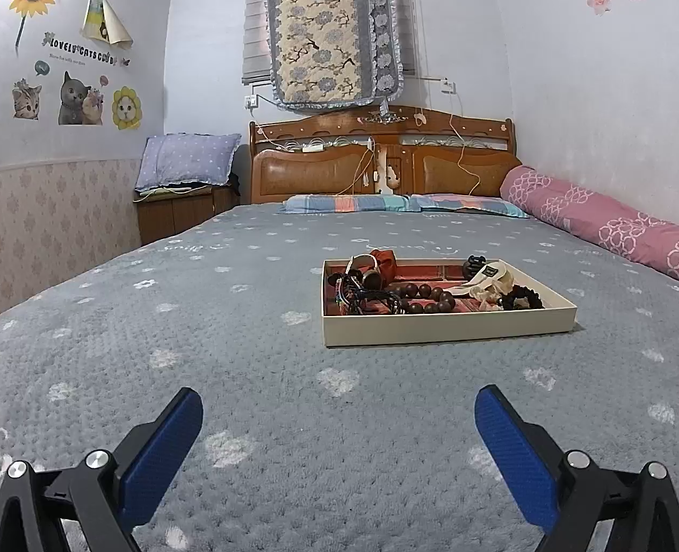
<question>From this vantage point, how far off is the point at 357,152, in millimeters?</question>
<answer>It's about 1989 millimeters away.</answer>
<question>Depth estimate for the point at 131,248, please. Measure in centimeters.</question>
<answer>The depth is 182.1 centimeters.</answer>
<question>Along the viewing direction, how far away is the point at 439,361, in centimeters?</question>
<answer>I'd estimate 31.7 centimeters.</answer>
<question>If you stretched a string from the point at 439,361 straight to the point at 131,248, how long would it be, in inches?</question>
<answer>roughly 82.3 inches</answer>
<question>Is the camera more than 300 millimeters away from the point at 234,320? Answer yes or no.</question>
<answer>Yes.</answer>
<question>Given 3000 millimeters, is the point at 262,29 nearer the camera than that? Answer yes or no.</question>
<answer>Yes.</answer>
